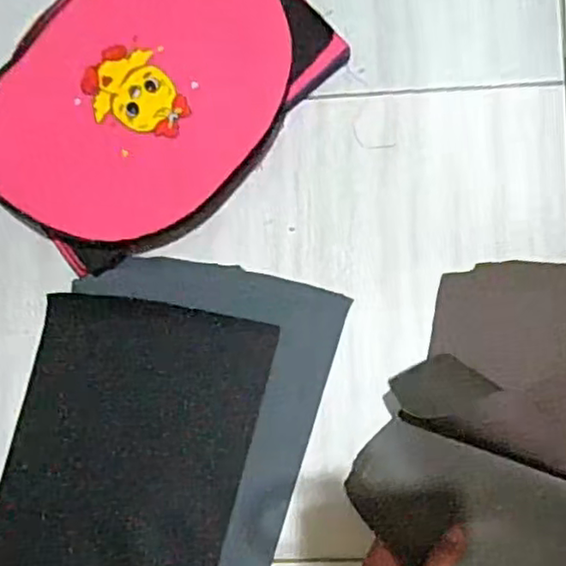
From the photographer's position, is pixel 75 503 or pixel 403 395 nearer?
pixel 403 395

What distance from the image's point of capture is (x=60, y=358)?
610 millimetres

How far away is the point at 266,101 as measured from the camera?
0.587 m

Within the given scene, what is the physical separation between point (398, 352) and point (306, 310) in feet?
0.286

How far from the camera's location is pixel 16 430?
60.8 cm

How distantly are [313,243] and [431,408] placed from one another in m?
0.191

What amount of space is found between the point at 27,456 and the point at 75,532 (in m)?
0.079

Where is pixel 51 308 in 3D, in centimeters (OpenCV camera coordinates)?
(-19.8, 3.0, 61.9)

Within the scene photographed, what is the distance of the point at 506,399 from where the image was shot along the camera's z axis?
45.1 cm

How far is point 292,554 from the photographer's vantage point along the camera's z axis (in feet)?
1.693

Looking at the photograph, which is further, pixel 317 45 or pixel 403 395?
pixel 317 45

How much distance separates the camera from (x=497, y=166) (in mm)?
562

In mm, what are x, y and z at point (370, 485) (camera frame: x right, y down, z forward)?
(66, 152, 461)

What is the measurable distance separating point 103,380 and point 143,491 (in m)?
0.105

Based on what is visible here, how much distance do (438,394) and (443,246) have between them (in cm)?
14.5

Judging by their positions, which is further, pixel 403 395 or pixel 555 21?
pixel 555 21

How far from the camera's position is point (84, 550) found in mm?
577

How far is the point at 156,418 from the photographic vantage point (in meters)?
0.581

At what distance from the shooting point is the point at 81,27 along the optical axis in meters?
0.642

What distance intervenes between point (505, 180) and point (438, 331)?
142mm

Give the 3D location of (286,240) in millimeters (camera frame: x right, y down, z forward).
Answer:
(7, -31, 585)
